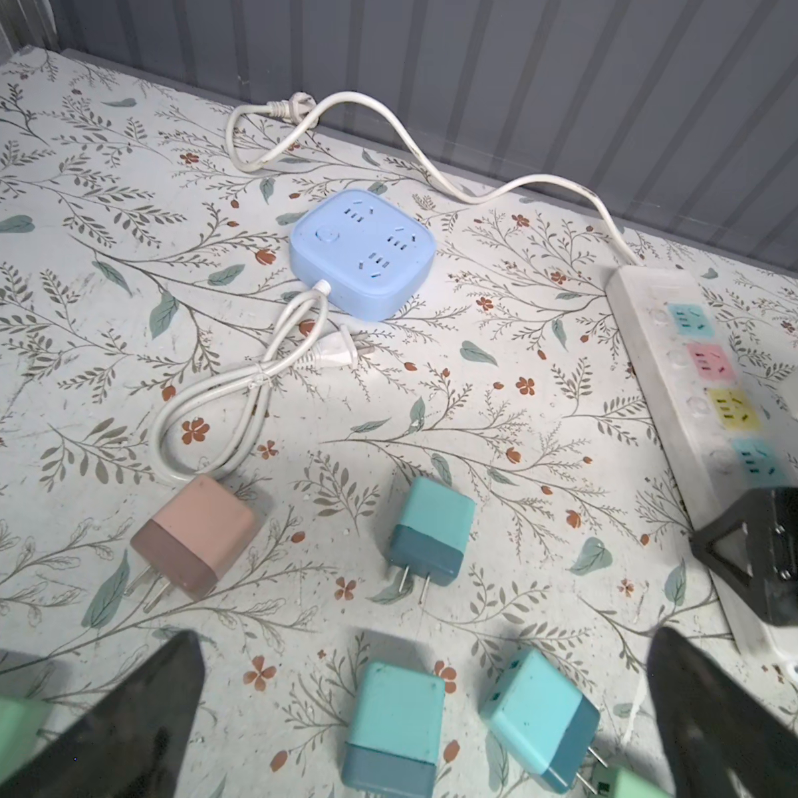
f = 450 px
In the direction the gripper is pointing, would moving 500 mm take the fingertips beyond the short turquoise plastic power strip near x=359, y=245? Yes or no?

Yes

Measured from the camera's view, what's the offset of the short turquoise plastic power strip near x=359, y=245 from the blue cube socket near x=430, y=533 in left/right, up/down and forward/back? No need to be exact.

54 mm to the left / 182 mm up / 95 mm forward

